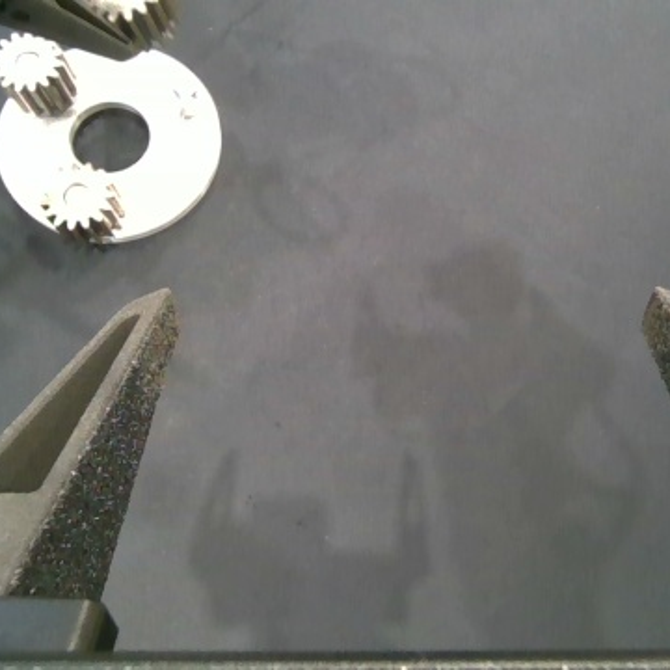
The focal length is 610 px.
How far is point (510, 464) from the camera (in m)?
0.368
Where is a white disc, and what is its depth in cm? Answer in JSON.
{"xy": [146, 84], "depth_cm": 39.1}
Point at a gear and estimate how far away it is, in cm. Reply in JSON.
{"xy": [34, 75], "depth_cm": 36.0}
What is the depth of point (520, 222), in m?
0.404
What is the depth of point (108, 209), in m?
0.360
